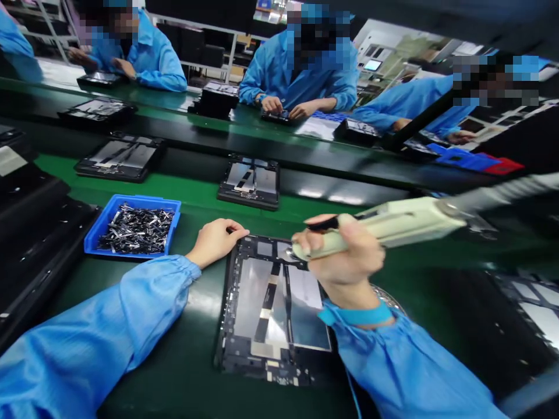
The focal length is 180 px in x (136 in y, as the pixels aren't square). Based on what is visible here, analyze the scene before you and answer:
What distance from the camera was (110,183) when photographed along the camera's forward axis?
333 mm

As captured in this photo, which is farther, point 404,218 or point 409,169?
point 409,169

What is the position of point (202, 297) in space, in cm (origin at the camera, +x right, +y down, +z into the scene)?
(-11.5, 18.2, 26.2)

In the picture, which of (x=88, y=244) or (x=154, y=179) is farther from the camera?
(x=154, y=179)

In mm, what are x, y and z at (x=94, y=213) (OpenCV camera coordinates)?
(-279, 8, 211)

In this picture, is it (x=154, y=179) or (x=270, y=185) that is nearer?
(x=154, y=179)

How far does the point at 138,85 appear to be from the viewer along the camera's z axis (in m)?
0.76

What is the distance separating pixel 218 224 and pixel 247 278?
123 millimetres

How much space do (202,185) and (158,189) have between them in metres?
0.11

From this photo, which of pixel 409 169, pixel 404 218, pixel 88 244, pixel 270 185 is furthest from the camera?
pixel 409 169

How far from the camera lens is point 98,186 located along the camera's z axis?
12.53 inches

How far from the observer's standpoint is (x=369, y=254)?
188 millimetres

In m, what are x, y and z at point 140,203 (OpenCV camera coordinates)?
(-0.257, -0.014, 0.288)

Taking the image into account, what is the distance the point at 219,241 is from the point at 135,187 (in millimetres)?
292

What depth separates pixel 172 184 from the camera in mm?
417

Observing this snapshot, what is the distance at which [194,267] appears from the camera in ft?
0.74

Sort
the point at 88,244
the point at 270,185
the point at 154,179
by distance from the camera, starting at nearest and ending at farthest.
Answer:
the point at 88,244
the point at 154,179
the point at 270,185

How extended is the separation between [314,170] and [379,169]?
45.1 cm

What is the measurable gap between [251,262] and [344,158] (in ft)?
3.00

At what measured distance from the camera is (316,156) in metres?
1.05

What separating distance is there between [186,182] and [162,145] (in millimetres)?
191

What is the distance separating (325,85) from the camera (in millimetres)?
1054

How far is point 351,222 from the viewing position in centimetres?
18.4
